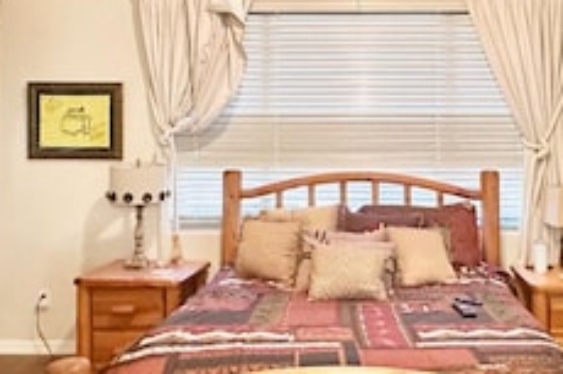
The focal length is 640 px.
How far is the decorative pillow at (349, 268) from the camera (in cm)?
276.0
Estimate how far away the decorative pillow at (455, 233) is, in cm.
331.2
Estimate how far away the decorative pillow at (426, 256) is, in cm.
298.6
